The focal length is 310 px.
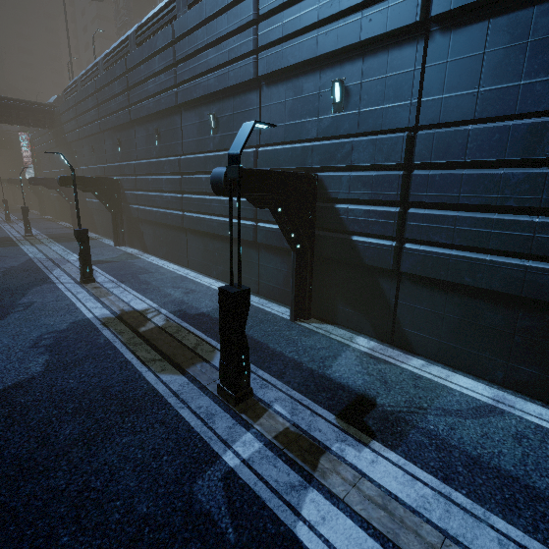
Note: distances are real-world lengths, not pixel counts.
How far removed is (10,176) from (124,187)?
6664cm

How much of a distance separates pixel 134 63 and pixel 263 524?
22042 millimetres

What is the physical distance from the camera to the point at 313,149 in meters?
9.85

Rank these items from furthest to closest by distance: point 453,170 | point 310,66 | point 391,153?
point 310,66
point 391,153
point 453,170

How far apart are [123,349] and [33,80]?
9877 cm

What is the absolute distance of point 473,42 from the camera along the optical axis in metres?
6.56

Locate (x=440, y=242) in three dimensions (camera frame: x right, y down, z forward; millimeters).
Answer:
(4087, -813, 7605)

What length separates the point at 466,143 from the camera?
22.4ft

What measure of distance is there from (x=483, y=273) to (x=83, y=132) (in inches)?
1220

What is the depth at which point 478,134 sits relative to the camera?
663 centimetres

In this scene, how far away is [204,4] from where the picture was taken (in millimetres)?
12490

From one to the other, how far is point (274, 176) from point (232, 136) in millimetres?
5573

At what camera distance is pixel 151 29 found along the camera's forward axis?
54.7 ft

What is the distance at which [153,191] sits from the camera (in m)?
18.9

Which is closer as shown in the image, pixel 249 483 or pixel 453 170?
pixel 249 483

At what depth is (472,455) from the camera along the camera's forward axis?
553 cm

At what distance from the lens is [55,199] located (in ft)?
128

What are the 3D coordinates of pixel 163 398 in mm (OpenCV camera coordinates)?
(-2383, 2649, 6931)

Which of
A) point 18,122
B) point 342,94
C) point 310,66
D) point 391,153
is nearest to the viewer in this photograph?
point 391,153

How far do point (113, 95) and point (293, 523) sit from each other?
82.1 ft

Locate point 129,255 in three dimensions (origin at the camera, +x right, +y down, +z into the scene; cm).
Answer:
(-938, -126, 2053)

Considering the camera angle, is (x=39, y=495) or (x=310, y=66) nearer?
(x=39, y=495)

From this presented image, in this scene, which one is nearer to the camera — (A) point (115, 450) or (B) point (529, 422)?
(A) point (115, 450)
